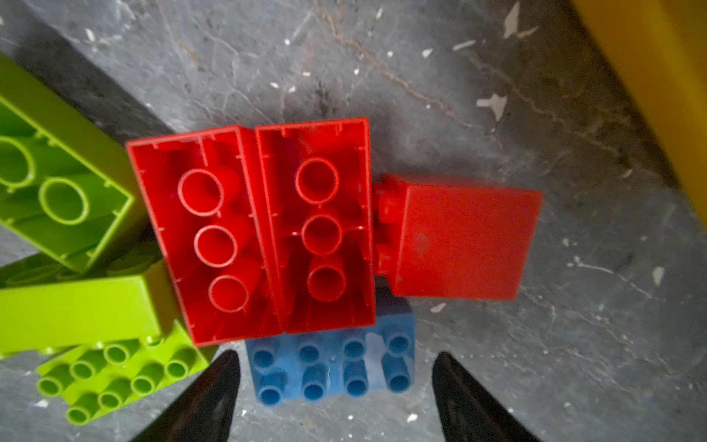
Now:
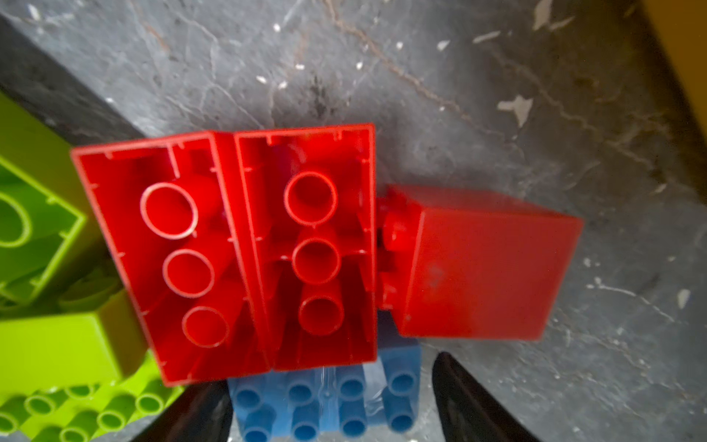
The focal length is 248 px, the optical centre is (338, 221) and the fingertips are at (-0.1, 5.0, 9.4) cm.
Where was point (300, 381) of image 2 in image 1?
[309, 342]
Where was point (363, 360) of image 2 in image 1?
[363, 324]
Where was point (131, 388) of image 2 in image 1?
[160, 356]
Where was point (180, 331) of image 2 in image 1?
[207, 297]
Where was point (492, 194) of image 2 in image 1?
[475, 179]
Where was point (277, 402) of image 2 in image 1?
[289, 364]
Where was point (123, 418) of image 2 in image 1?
[153, 383]
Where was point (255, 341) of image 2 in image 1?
[270, 305]
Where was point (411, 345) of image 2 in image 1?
[406, 313]
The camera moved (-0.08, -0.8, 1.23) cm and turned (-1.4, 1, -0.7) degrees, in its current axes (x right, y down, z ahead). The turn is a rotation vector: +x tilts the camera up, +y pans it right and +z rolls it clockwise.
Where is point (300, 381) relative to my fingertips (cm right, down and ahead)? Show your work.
Same point in image 1: (309, 342)
Lens distortion: small
Corrected for the turn = (309, 342) rotated by (1.4, -1, 0.7) degrees = (304, 334)
Parallax in y = 334 - 381 = -47 px
Pixels from centre = 334 - 221 = 113 px
Depth = (focal length * move down - pixels from centre * move ahead) / parallax = (248 * (-0.8) - 113 * 1.23) / (-47) = (-198.4 - 138.99) / (-47) = -337.39 / (-47) = 7.2 cm
Right of the camera: about -1.1 cm
Down from the camera: about 4.3 cm
Offset = (right, down, depth) - fingertips = (-1.1, 4.3, 7.2) - (-0.1, 5.0, 9.4) = (-1.0, -0.7, -2.2) cm
If I closed now, would that point be between the fingertips? maybe
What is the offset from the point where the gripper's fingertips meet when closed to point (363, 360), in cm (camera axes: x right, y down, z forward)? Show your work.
Same point in image 1: (363, 324)
Lens distortion: small
Corrected for the turn = (363, 324) rotated by (1.4, -1, 0.7) degrees = (357, 317)
Parallax in y = 317 - 360 = -43 px
Pixels from centre = 317 - 221 = 96 px
Depth = (focal length * move down - pixels from centre * move ahead) / parallax = (248 * (-0.8) - 96 * 1.23) / (-43) = (-198.4 - 118.08) / (-43) = -316.48 / (-43) = 7.4 cm
Right of the camera: about 0.7 cm
Down from the camera: about 3.9 cm
Offset = (right, down, depth) - fingertips = (0.7, 3.9, 7.4) - (-0.1, 5.0, 9.4) = (0.8, -1.1, -2.0) cm
If I closed now, would that point be between the fingertips? no
